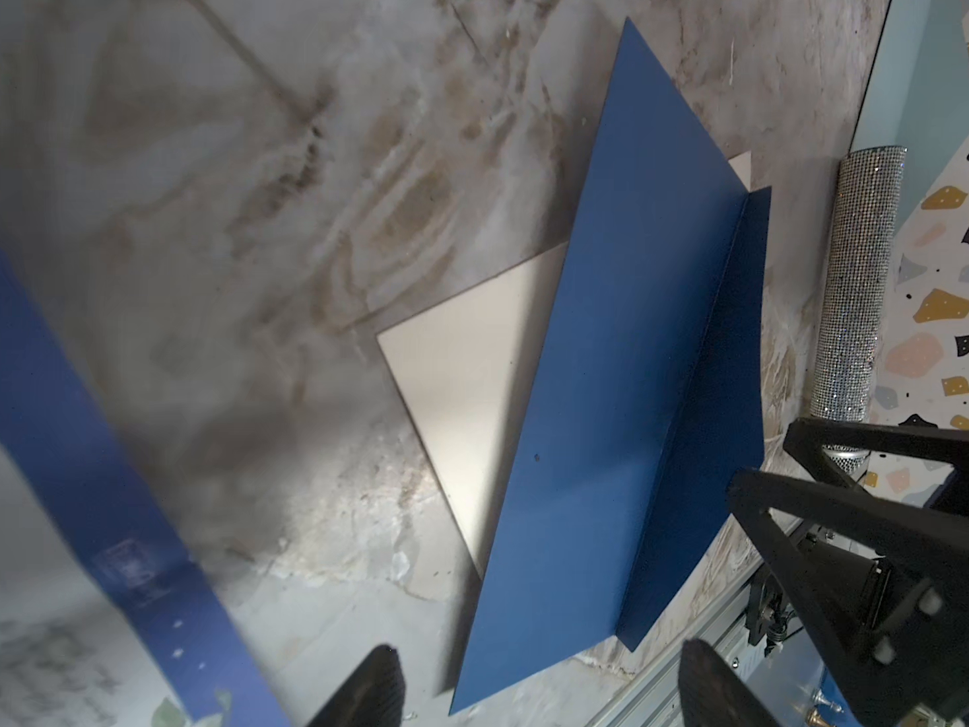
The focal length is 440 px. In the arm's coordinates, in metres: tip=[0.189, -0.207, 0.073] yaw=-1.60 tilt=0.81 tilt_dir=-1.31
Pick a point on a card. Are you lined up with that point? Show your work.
Card: pixel (20, 616)
Spot straight below the gripper: (403, 549)
Offset right in the image ≈ -0.075 m
Offset up in the image ≈ 0.019 m, ignoring height (the point only appears below the landing spot because of the viewpoint)
Image right, in the arm's axes = (cos(yaw), sin(yaw)) = (cos(-1.60), sin(-1.60)) = (-0.029, -1.000)
Image up, in the arm's axes = (-sin(yaw), cos(yaw)) = (1.000, -0.029)
Move = offset right × image right + offset up × image up = -0.075 × (-0.029, -1.000) + 0.019 × (1.000, -0.029) = (0.021, 0.074) m
Target = tip + move = (0.189, -0.207) + (0.021, 0.074) = (0.210, -0.133) m
Distance to move = √(0.021² + 0.074²) = 0.077 m
Lined up (within 0.02 m)? 0.077 ≥ 0.02, so no
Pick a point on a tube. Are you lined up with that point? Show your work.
Tube: pixel (860, 275)
Spot straight below the gripper: (403, 549)
Offset right in the image ≈ 0.352 m
Offset up in the image ≈ 0.080 m
Image right, in the arm's axes = (cos(yaw), sin(yaw)) = (cos(-1.60), sin(-1.60)) = (-0.029, -1.000)
Image up, in the arm's axes = (-sin(yaw), cos(yaw)) = (1.000, -0.029)
Move = offset right × image right + offset up × image up = 0.352 × (-0.029, -1.000) + 0.080 × (1.000, -0.029) = (0.070, -0.354) m
Target = tip + move = (0.189, -0.207) + (0.070, -0.354) = (0.259, -0.561) m
Distance to move = √(0.070² + (-0.354)²) = 0.361 m
Lined up (within 0.02 m)? 0.361 ≥ 0.02, so no
